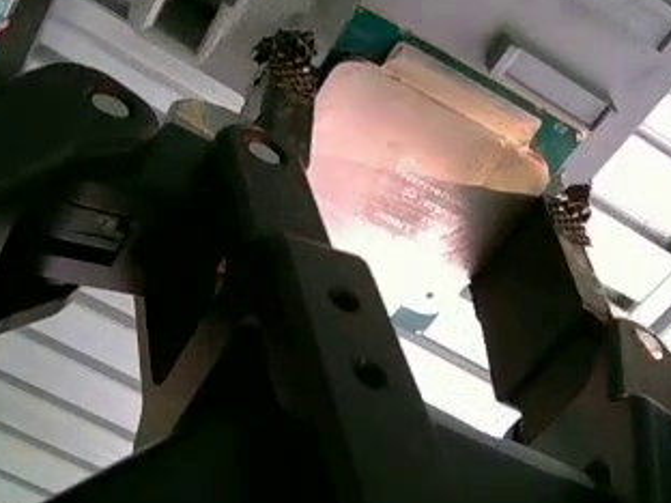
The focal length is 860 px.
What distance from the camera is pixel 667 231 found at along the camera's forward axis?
1.368 ft

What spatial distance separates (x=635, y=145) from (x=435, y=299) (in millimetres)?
269

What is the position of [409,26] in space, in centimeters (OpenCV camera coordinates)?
(3.2, -9.7, 36.3)

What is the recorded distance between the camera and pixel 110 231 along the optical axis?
0.352ft

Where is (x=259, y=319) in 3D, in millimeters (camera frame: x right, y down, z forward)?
(-8, 7, 87)

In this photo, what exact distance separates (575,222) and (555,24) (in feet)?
0.771

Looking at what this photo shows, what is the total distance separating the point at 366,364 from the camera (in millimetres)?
81

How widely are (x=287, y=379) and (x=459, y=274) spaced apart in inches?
3.26

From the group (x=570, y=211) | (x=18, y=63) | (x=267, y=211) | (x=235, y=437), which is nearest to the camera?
(x=235, y=437)

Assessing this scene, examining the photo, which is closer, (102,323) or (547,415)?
(547,415)

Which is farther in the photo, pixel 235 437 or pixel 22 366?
pixel 22 366

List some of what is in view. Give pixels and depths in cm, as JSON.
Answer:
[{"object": "cpu", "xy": [418, 173], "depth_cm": 14.4}]

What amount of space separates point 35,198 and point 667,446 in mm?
74

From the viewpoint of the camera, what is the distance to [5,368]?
19.59 inches

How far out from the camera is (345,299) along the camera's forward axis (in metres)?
0.089

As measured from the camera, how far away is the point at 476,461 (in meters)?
0.085

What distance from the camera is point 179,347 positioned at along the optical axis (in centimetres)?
10.8

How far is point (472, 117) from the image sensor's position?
0.456 ft
